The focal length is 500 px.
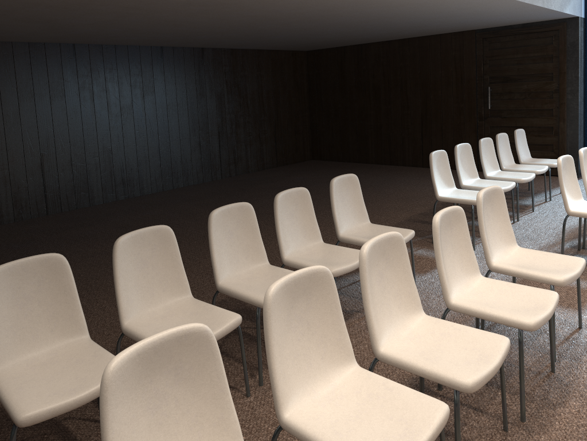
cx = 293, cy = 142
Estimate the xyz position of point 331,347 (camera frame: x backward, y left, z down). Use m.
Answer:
(-1.99, -0.15, 0.81)

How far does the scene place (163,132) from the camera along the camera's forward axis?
339 inches

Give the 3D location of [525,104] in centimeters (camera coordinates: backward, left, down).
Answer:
(-821, -380, -62)

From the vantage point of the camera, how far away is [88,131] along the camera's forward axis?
766 centimetres

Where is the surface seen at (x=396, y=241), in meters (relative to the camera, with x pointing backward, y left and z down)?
(-2.40, -0.49, 0.47)

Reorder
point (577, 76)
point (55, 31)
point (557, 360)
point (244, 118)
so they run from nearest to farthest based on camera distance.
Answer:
1. point (557, 360)
2. point (55, 31)
3. point (577, 76)
4. point (244, 118)

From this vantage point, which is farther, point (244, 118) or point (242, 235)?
point (244, 118)

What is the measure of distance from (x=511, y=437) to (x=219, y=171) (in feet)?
25.3

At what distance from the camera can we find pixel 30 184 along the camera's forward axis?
7074mm

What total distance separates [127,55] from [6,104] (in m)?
1.98

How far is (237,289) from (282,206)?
76 centimetres

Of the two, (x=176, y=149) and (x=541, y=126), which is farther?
(x=176, y=149)

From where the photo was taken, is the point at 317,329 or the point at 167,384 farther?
the point at 317,329

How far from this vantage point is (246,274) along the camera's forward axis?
3137 mm

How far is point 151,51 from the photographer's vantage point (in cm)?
840

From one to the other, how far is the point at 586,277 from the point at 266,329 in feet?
10.8

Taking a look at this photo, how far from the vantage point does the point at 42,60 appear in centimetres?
714

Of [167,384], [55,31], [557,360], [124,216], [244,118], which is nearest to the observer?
[167,384]

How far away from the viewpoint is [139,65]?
8.26 metres

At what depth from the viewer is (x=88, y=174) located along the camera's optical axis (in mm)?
7683

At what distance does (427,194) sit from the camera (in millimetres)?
7251

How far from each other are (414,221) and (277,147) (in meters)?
5.16

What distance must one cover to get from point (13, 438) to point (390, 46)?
29.4ft
